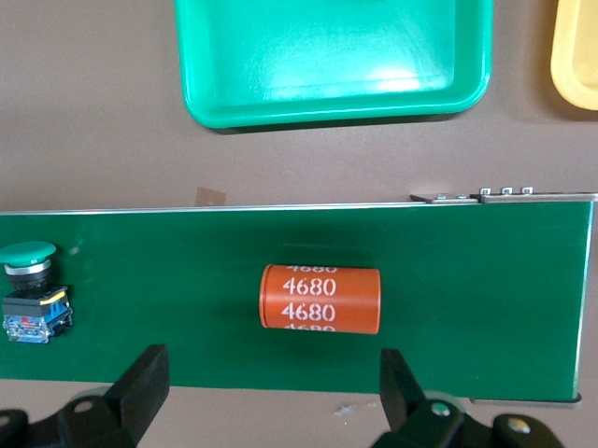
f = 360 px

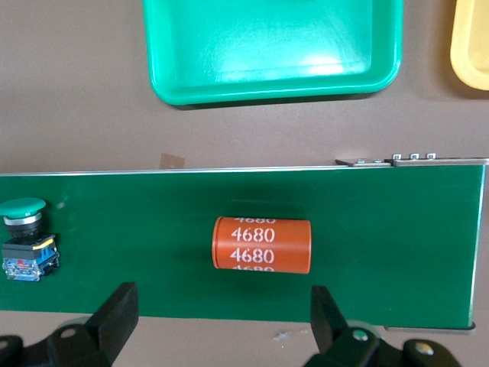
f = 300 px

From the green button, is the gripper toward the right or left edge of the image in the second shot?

Right.

